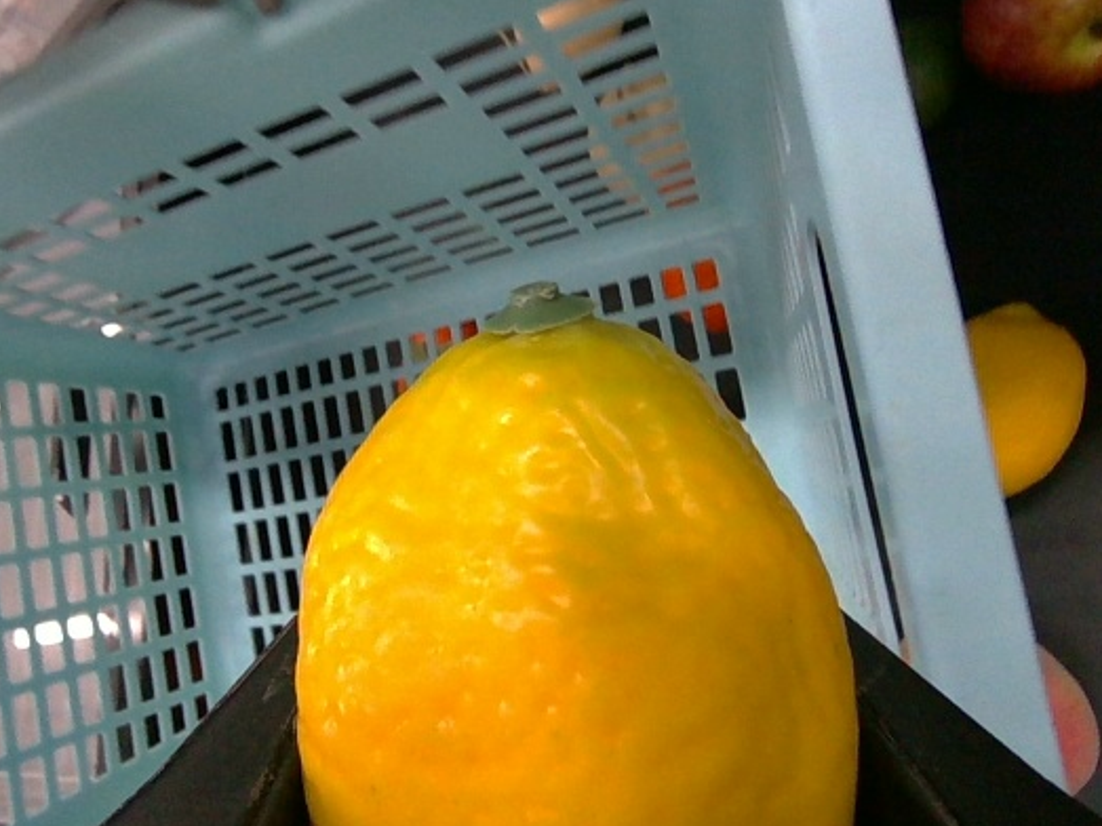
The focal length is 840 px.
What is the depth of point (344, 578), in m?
0.07
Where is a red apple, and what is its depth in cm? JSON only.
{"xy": [1063, 5], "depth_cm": 36.4}
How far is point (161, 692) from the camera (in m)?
0.40
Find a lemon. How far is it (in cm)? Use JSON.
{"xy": [576, 679], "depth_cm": 6.0}
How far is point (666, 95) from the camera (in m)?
0.25
